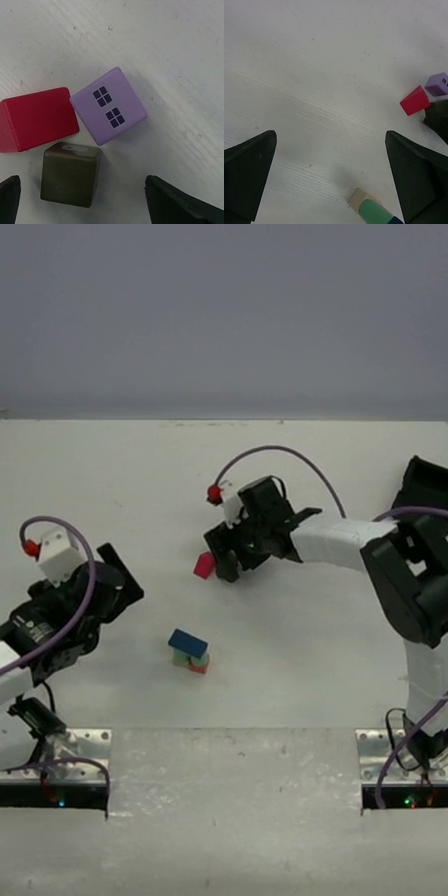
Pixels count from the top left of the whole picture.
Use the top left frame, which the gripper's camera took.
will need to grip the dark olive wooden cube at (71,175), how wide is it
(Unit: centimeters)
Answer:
3.0cm or so.
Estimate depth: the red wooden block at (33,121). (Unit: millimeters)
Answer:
It's about 137mm away.
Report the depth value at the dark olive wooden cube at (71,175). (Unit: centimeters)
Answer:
13.1cm, roughly.
